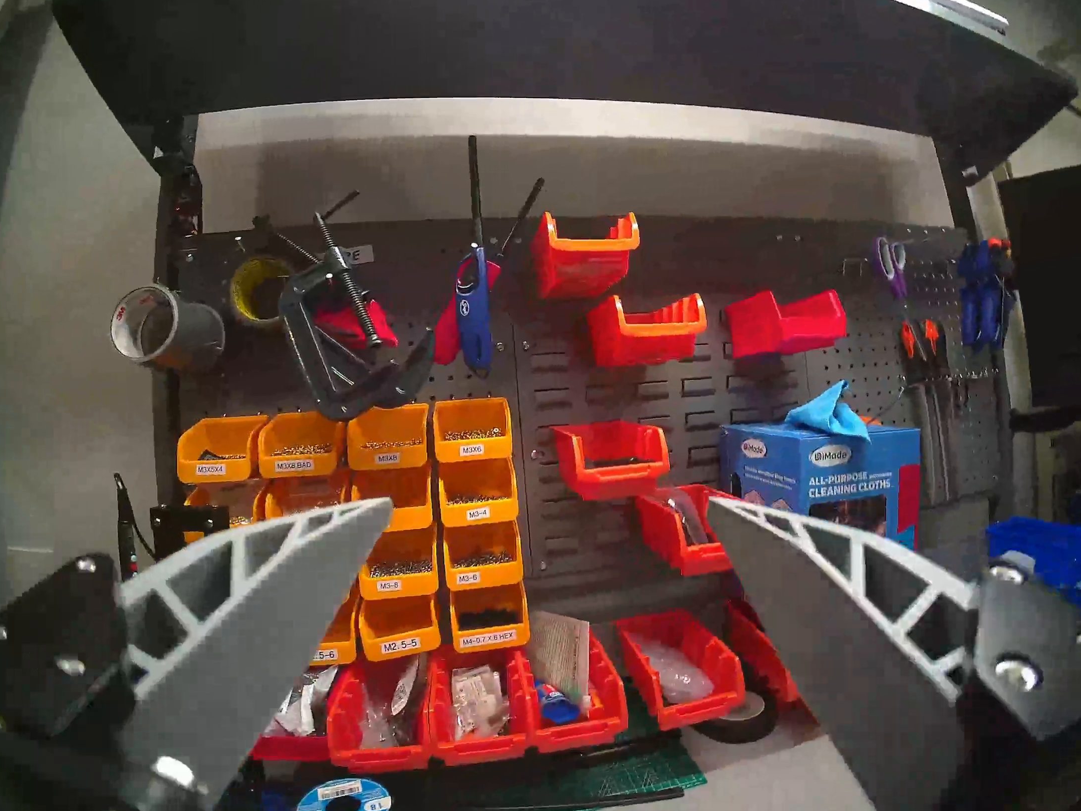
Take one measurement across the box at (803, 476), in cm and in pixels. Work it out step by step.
True size ≈ 24.6 cm
Edge pixels: (720, 467), (920, 489)
Apparent size = √((920 − 720)² + (489 − 467)²) = 201 px
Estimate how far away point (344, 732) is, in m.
0.45
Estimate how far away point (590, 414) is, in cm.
68.1
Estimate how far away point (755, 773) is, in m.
0.49
